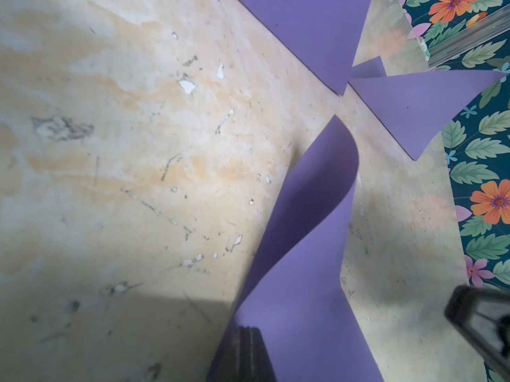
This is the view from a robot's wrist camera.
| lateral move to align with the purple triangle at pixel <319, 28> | Right by 4.9 centimeters |
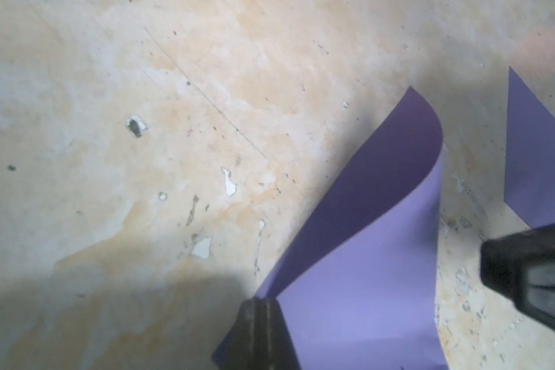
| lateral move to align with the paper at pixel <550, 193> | Right by 20.8 centimeters |
